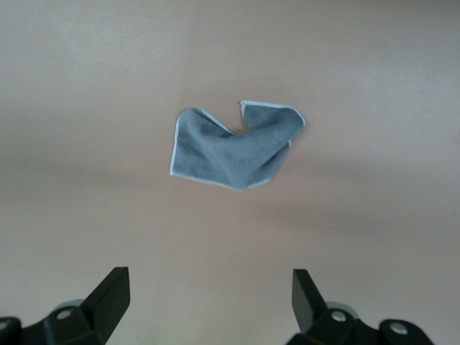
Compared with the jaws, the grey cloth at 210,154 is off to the left.
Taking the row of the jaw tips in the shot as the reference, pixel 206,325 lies below it.
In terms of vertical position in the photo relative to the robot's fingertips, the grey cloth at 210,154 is further up.
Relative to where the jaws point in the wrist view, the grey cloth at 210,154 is 0.055 m up.
